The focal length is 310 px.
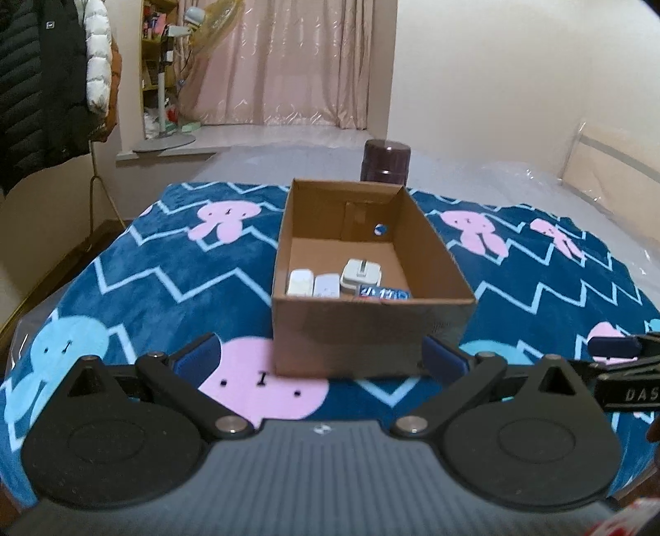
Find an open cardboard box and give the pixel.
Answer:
(363, 334)

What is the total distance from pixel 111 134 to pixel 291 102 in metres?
1.24

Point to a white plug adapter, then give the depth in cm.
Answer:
(360, 272), 48.8 cm

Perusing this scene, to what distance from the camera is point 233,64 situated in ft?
5.97

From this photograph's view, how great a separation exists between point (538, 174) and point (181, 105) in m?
2.41

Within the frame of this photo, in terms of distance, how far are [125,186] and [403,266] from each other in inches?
65.34

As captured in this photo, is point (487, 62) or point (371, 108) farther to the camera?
point (371, 108)

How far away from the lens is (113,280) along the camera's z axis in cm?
45.6

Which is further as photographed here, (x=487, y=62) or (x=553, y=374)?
(x=487, y=62)

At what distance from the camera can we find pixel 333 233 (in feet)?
2.02

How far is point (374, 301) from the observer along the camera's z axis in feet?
0.93

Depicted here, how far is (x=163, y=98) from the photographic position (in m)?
1.39

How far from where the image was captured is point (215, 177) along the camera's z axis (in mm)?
941

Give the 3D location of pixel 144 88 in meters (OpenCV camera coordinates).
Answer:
(-1.103, -1.076, 1.466)

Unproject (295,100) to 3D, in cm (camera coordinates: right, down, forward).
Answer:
(-17.9, -114.0, 197.9)

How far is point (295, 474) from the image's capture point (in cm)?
4.6

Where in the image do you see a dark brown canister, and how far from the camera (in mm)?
[386, 161], 649 mm

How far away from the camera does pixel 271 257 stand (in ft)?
1.81

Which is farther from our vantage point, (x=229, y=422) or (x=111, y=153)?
(x=111, y=153)

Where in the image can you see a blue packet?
[382, 294]

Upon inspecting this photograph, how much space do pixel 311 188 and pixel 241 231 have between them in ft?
0.58
